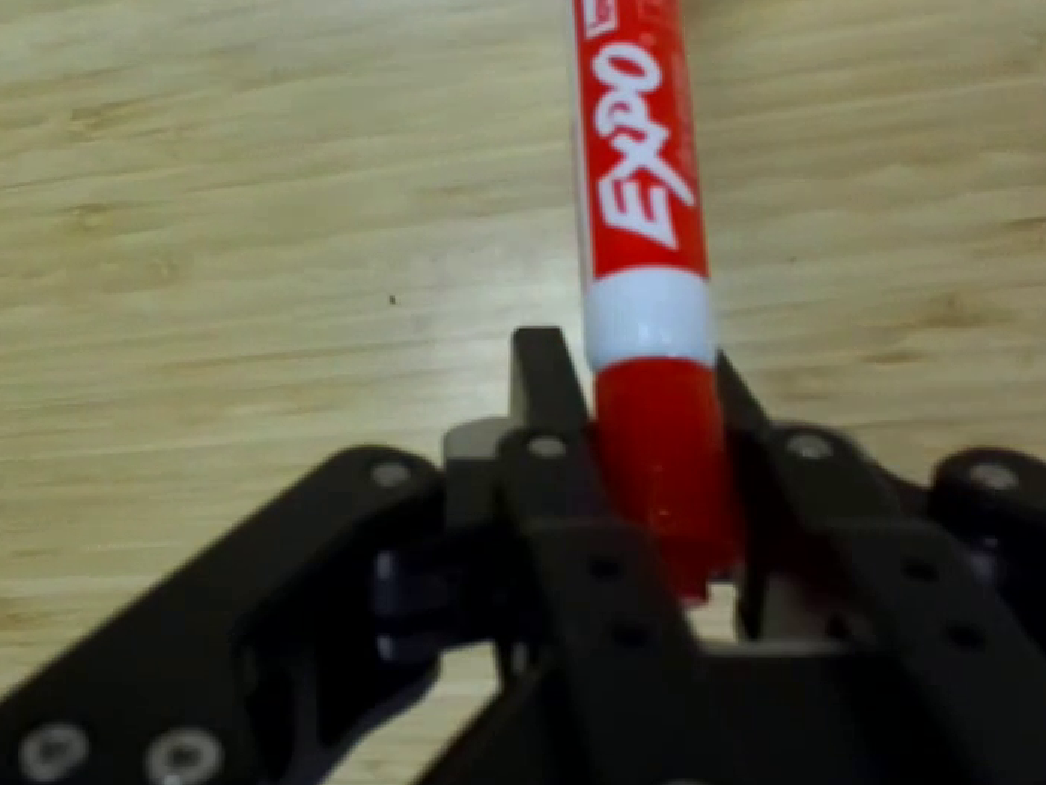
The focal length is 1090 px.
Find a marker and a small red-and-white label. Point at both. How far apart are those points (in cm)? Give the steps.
Marker: at (638, 188), depth ≈ 15.5 cm
Small red-and-white label: at (632, 66), depth ≈ 16.3 cm
Difference in the image plane ≈ 1.9 cm
Depth difference = 16.3 - 15.5 = 0.8 cm
Straight-line distance = √(difference in the image plane² + depth difference²) = √(1.9² + 0.8²) = 2.1 cm
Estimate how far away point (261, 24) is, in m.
0.250
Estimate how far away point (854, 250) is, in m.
0.246
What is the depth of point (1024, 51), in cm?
22.3
